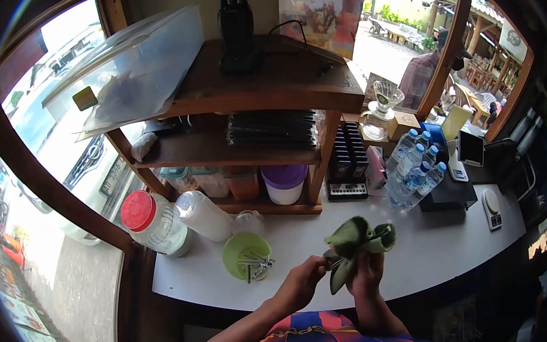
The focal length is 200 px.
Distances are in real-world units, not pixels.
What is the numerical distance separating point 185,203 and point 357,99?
1.528 feet

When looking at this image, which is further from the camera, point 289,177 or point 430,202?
point 430,202

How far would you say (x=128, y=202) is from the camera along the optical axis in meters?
0.42

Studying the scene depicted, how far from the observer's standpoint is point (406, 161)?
556mm

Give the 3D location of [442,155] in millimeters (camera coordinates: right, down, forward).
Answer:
(677, -66, 581)

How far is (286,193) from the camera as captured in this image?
0.61m

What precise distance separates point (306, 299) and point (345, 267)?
0.10 meters

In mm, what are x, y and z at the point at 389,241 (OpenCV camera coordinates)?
(169, 103, 241)

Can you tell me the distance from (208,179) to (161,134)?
0.719 ft

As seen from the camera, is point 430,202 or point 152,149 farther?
point 430,202

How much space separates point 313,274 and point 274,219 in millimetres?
338

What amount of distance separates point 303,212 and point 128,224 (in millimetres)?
524

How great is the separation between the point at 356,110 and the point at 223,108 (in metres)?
0.21

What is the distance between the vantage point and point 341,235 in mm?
248

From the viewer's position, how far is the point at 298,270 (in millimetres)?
318

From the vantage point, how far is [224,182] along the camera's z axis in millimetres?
655

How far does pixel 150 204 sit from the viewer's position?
16.52 inches

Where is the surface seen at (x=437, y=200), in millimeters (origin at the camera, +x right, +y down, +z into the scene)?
(607, 107, 543)

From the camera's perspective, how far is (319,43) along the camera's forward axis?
14.37 inches

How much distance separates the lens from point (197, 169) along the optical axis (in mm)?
555
